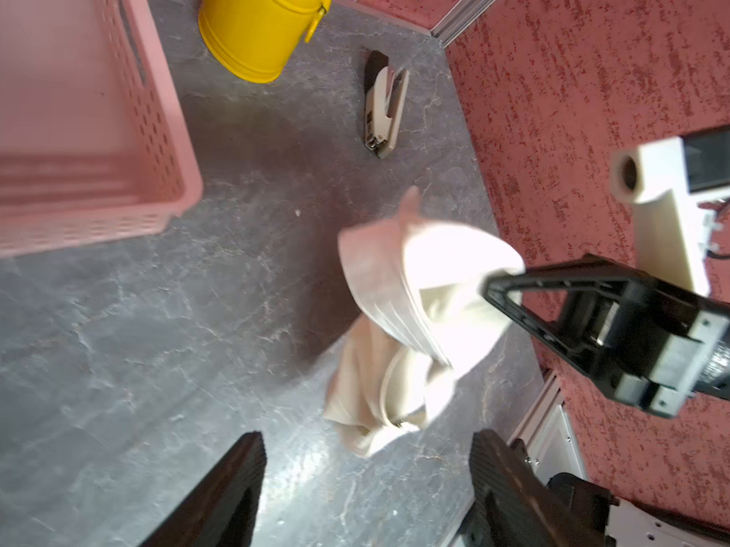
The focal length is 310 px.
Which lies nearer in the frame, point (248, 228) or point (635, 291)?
point (635, 291)

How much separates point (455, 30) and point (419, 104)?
23.0 centimetres

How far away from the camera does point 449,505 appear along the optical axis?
42.2 cm

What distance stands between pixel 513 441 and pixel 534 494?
572mm

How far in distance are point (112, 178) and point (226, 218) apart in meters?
0.09

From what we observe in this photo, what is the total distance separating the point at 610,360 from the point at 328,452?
0.879 ft

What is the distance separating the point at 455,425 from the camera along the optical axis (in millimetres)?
456

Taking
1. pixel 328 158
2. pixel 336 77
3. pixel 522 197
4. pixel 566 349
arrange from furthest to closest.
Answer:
1. pixel 522 197
2. pixel 336 77
3. pixel 328 158
4. pixel 566 349

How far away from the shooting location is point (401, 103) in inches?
17.79

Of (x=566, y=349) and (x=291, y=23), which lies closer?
(x=566, y=349)

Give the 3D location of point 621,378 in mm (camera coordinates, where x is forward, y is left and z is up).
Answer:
(173, -145, -55)

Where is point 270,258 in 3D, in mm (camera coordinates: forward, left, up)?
(323, 99, 15)

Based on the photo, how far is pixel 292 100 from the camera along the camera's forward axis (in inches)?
14.76

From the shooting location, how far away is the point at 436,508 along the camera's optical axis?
40.7cm

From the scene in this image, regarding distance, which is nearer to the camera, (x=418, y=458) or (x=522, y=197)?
(x=418, y=458)

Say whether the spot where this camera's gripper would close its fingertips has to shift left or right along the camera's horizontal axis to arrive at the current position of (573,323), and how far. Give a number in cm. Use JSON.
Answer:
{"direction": "right", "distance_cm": 13.7}

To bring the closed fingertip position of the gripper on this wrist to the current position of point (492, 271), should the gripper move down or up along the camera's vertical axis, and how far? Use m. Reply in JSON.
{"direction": "up", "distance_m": 0.051}

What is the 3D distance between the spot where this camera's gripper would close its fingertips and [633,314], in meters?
0.18

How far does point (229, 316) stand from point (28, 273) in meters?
0.14

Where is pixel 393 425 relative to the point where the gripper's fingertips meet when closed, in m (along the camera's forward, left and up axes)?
(0.110, -0.018, -0.045)

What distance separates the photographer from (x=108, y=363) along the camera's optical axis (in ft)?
0.76

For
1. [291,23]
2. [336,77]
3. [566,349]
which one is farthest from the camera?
[336,77]

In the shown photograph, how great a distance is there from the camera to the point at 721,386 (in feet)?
0.58

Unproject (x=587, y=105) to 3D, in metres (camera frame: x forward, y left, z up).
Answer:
(0.526, -0.386, 0.273)

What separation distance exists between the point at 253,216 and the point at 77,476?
229 millimetres

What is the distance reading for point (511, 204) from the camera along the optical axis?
66.2cm

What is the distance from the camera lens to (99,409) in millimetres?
225
